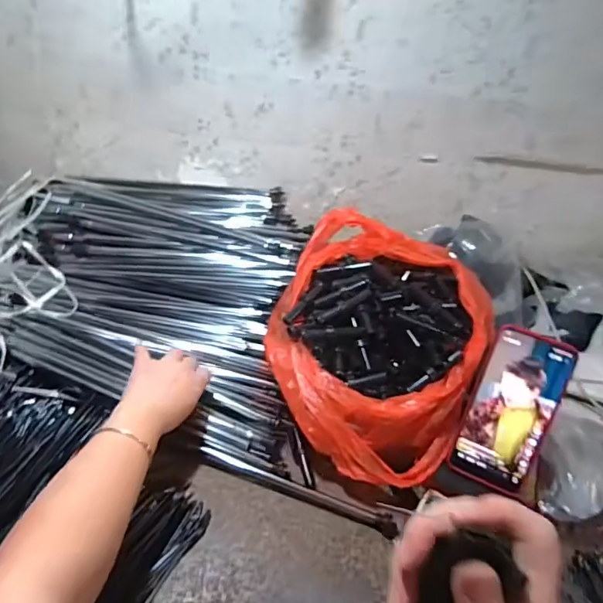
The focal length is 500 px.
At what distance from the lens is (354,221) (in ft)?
2.134

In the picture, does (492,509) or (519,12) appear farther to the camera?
(519,12)

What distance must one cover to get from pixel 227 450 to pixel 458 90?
1.887 feet

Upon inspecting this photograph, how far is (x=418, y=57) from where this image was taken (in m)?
0.678

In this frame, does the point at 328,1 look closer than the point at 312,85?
Yes

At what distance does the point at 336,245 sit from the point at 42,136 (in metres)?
0.526

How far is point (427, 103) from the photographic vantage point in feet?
2.348

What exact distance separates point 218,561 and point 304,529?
0.094 metres

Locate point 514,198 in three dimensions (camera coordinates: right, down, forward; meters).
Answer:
(0.332, -0.161, 0.772)

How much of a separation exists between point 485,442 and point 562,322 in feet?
1.151

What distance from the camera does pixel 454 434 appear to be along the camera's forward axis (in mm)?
534

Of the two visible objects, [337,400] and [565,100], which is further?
[565,100]

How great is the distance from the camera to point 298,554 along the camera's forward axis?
51.2 cm

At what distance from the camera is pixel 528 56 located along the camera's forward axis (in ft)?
2.165

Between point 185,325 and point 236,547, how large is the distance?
11.99 inches

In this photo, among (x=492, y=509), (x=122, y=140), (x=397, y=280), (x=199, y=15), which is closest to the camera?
(x=492, y=509)

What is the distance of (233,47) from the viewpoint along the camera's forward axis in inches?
27.24

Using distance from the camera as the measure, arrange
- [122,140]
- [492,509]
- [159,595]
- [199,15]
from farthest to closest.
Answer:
[122,140] → [199,15] → [159,595] → [492,509]

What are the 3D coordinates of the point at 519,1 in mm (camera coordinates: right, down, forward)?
(274, -378, 624)

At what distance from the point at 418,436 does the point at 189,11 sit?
0.614 meters

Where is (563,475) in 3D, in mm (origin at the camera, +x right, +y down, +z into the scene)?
(275, 183, 520)

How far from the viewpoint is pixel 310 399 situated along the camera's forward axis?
0.550 meters

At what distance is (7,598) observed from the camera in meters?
0.290
